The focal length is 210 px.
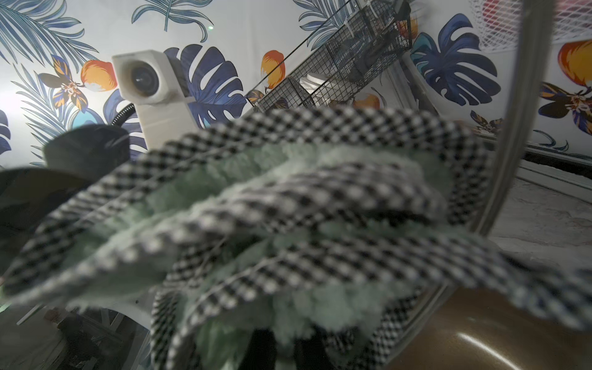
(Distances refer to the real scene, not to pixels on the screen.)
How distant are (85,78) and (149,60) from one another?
584mm

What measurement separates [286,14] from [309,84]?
0.21 meters

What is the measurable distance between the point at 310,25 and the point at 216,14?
24.0cm

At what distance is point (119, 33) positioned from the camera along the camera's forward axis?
20.09 inches

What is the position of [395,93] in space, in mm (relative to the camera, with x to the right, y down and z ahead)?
(329, -247, 626)

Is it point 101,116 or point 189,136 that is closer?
point 189,136

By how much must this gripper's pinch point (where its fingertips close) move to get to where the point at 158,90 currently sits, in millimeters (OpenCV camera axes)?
(-101, -117, 67)

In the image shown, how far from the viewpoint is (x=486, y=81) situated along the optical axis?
41.9 cm

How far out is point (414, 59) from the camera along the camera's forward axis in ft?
1.79

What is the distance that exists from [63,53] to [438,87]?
95.4cm

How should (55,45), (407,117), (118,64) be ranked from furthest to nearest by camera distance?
(55,45)
(118,64)
(407,117)

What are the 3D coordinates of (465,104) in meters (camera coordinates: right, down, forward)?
(0.438, -0.176, 0.509)

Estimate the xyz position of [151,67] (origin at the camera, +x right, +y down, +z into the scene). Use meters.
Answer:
(-0.103, -0.081, 0.157)

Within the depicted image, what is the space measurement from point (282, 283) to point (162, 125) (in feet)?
0.54

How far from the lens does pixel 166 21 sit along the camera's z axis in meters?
0.52

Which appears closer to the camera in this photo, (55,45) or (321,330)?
(321,330)

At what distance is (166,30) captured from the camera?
522 millimetres

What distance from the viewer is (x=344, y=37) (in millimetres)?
549

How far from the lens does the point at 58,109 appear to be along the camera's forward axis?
1.806 ft

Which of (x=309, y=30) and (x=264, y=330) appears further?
(x=309, y=30)

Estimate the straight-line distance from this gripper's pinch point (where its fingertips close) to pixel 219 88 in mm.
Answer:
598

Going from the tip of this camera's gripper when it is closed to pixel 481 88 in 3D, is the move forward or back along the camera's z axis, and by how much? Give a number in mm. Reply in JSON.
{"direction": "forward", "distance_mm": 344}

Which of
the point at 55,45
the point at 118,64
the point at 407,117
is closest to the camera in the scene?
the point at 407,117

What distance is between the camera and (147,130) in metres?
0.17

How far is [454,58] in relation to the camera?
445mm

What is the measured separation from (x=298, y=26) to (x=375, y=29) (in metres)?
0.20

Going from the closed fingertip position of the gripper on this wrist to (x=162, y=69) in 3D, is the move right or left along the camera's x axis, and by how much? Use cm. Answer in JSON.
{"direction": "left", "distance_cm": 9.7}
